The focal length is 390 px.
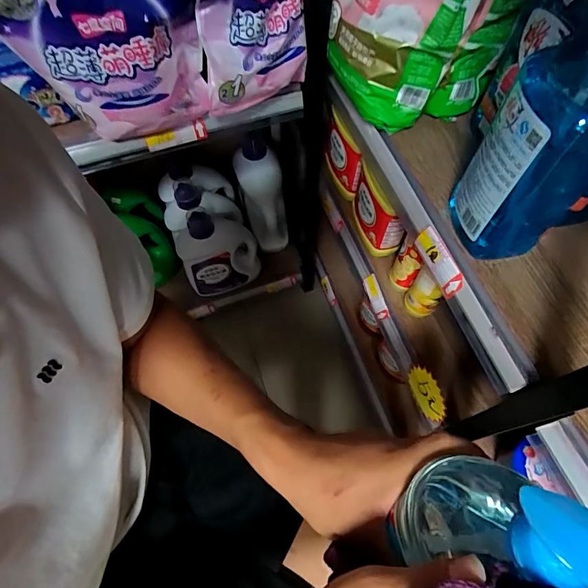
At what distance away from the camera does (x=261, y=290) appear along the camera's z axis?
1.179 metres

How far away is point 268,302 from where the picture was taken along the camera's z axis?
1.270 meters

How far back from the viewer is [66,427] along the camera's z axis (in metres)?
0.290

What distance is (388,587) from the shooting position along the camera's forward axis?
0.216m

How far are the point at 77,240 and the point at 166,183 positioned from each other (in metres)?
0.854

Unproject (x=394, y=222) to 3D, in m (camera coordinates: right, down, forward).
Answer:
(0.174, -0.124, 0.672)

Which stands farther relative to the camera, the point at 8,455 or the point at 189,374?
the point at 189,374

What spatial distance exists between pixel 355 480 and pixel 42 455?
0.223 meters

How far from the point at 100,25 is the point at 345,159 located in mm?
470

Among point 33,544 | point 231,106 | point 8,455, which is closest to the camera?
point 8,455

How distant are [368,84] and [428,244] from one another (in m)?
0.232

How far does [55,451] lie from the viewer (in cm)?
28.7

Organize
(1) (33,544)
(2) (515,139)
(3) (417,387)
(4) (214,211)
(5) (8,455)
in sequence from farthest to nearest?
(4) (214,211) > (3) (417,387) > (2) (515,139) > (1) (33,544) > (5) (8,455)

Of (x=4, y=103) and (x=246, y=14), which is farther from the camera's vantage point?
(x=246, y=14)

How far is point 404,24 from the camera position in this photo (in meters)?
0.471

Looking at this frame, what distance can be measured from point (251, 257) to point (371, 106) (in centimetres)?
57.5

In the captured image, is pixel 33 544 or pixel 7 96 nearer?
pixel 7 96

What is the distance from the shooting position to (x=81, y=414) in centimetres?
30.1

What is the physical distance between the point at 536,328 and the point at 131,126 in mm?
594

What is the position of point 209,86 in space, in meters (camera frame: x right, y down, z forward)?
(-0.121, -0.295, 0.554)

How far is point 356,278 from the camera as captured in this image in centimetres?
107.7

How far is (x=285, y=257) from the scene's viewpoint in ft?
3.794

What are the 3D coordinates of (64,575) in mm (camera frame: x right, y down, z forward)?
(-169, 207, 287)
